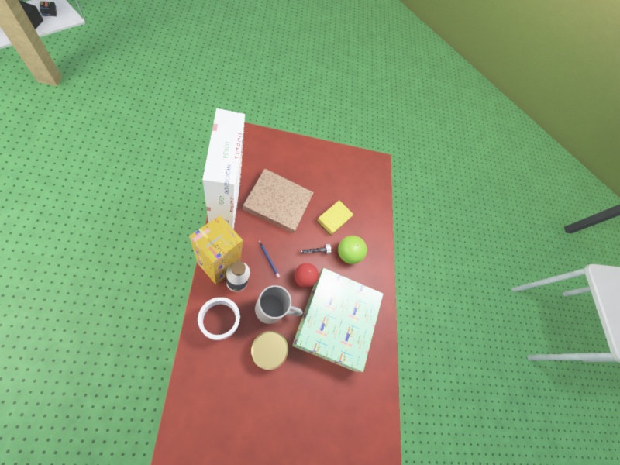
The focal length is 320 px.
Camera distance of the mug at (274, 304)?
=> 0.80 metres
Camera distance of the box at (224, 166)?
=> 0.61 metres
Camera distance of the spot at pixel (336, 304)?
=> 0.79 metres
Camera distance of the spot at pixel (5, 127)?
=> 1.56 metres
Camera distance of the spot at pixel (398, 221)?
=> 1.90 metres
Camera distance of the spot at pixel (170, 270)?
=> 1.49 metres
